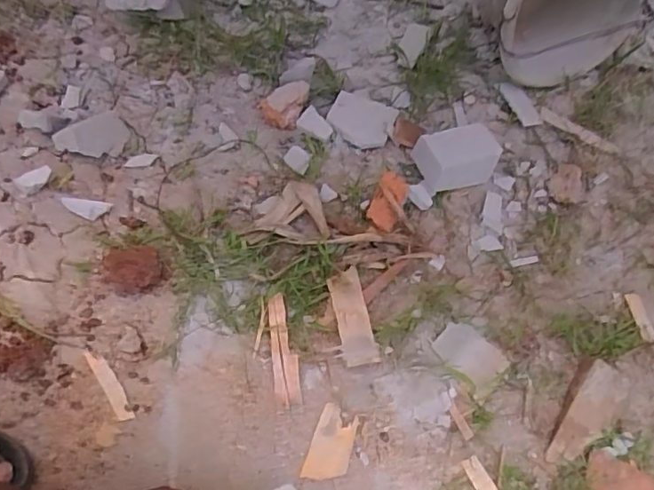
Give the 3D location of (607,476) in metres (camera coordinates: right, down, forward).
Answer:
(0.325, 0.269, 0.651)

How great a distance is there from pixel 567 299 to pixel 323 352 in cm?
35.2

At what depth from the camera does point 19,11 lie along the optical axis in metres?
0.893

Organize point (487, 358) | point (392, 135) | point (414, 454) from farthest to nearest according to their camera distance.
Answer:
point (392, 135) → point (487, 358) → point (414, 454)

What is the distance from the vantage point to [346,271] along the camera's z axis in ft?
2.389

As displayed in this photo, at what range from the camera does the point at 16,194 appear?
70.3 cm

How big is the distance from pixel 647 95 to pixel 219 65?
71.0 cm

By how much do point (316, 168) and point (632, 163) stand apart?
500mm

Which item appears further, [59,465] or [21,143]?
[21,143]

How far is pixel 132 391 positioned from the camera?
0.612m

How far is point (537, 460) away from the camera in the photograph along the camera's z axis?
0.661 meters

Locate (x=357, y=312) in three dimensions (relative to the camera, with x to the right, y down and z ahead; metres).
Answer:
(0.038, 0.085, 0.691)

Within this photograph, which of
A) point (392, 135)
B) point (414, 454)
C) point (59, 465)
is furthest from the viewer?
point (392, 135)

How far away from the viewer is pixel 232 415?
612 millimetres

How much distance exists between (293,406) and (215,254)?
22.6 centimetres

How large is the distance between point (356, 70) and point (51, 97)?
48.6cm

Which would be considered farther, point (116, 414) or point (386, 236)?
point (386, 236)

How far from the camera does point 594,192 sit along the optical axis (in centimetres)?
84.3

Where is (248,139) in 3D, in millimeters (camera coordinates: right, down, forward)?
(-121, -162, 834)

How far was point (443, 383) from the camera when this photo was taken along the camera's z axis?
2.234 feet

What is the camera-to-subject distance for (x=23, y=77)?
836 millimetres

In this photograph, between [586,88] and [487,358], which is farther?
[586,88]

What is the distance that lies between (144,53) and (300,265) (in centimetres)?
46.1
